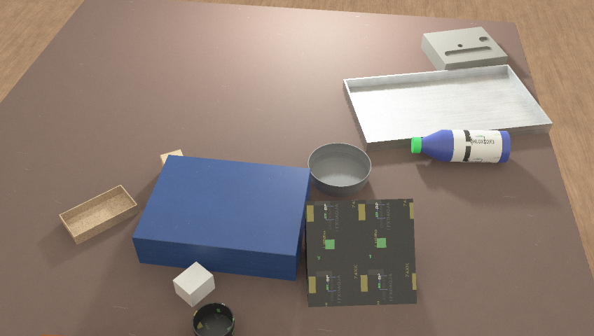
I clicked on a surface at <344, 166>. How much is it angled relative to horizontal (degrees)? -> about 0 deg
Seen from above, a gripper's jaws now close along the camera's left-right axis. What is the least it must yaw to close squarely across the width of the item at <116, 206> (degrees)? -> about 50 deg
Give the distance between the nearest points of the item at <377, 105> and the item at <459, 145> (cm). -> about 0.5cm
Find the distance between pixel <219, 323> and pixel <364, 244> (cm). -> about 23.7cm
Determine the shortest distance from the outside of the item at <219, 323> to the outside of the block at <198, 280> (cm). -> about 2.4cm
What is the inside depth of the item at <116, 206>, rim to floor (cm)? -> about 1.8cm
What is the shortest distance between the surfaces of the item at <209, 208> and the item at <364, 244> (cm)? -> about 0.5cm
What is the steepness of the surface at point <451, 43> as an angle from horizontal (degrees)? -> about 0 deg
